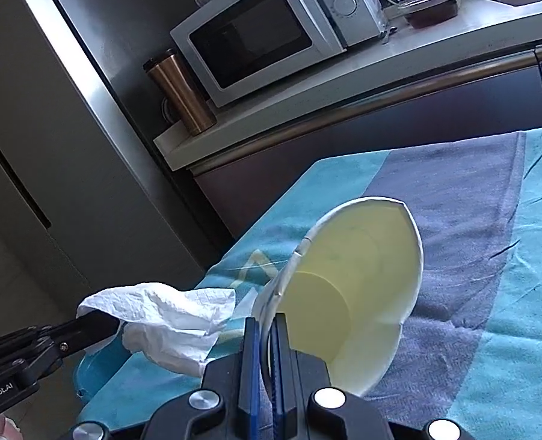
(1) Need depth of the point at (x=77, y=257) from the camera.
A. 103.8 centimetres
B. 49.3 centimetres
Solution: A
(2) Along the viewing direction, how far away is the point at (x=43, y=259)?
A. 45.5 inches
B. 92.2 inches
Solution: A
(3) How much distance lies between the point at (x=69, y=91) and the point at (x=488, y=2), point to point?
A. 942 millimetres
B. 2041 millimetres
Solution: A
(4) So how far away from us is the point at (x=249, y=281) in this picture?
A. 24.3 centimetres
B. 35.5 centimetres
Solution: B
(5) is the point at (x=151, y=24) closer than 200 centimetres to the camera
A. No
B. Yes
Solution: B
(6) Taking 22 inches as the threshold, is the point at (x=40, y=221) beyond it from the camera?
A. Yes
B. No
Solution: A
